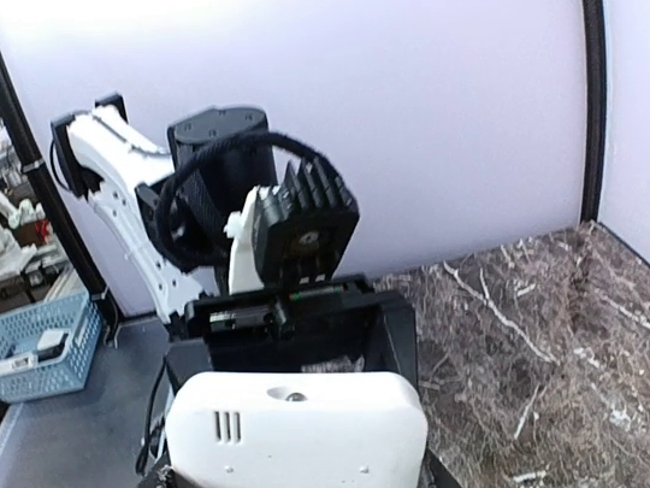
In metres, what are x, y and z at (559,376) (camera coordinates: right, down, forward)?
(0.309, 0.169, 0.463)

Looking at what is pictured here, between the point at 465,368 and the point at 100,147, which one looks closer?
the point at 100,147

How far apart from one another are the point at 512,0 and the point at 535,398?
0.605 m

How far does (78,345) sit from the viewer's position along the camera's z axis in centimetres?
62.3

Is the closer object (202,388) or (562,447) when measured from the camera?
(202,388)

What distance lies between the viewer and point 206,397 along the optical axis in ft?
0.258

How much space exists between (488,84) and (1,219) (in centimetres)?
128.2

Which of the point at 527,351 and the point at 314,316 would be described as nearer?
the point at 314,316

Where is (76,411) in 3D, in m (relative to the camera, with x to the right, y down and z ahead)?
(-0.408, 0.276, 0.556)

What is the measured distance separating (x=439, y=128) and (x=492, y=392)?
419 mm

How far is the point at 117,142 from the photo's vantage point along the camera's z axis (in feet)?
1.205

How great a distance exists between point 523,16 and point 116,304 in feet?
3.021

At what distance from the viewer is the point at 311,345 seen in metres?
0.213

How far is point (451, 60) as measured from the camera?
1.971ft

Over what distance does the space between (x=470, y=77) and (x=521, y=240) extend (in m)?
0.315

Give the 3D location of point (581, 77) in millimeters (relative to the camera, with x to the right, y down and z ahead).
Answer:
(494, -317, 643)

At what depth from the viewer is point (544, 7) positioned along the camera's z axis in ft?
1.876

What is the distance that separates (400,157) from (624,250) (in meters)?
0.459

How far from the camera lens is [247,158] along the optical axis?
224mm

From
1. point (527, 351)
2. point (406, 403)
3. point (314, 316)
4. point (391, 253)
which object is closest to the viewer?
point (406, 403)

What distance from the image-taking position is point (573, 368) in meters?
0.467

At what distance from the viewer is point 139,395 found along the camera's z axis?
0.572m

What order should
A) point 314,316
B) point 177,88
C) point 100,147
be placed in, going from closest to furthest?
1. point 314,316
2. point 100,147
3. point 177,88
